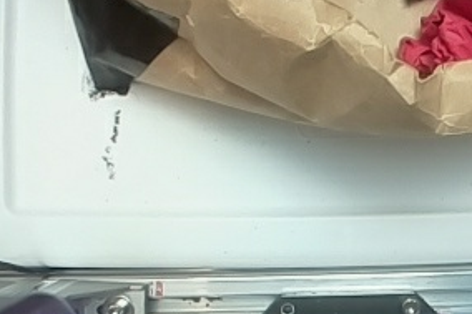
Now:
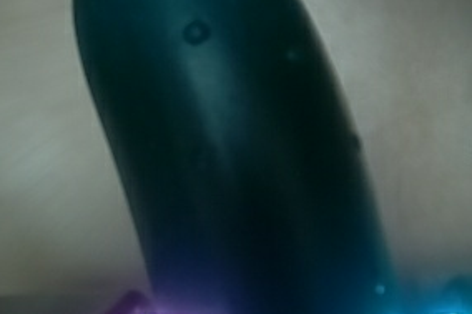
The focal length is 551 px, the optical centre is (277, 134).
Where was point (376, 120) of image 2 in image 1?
out of view
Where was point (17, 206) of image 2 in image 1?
out of view
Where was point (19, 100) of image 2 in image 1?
out of view
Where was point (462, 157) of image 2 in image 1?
out of view
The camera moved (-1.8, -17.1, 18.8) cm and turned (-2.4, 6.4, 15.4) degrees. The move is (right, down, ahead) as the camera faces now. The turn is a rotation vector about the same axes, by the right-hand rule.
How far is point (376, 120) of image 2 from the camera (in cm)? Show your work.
In image 1: out of view, so can't triangulate
Depth ~ 10.3 cm
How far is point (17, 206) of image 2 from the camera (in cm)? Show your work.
In image 1: out of view, so can't triangulate
Depth ~ 9.7 cm
